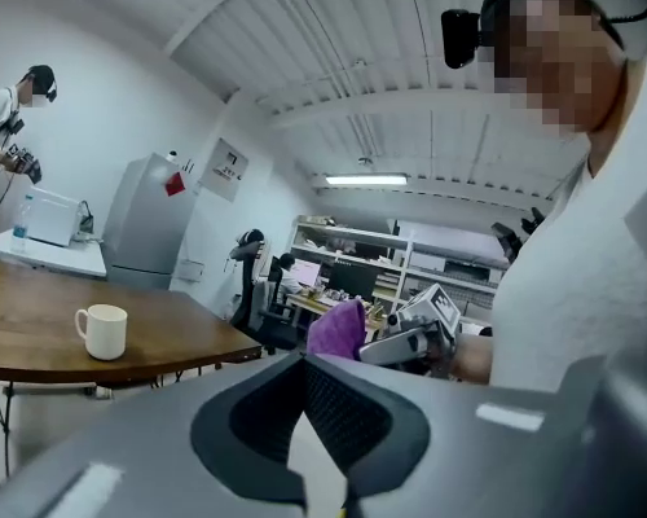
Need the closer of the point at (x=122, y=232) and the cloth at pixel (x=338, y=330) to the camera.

the cloth at pixel (x=338, y=330)

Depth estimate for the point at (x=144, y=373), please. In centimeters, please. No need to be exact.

29 cm

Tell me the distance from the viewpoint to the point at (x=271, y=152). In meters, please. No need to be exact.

2.77 m

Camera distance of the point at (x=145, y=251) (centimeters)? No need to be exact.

117 cm

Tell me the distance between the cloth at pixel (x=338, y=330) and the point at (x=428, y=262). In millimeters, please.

3953 mm

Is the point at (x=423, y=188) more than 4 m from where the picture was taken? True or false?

false

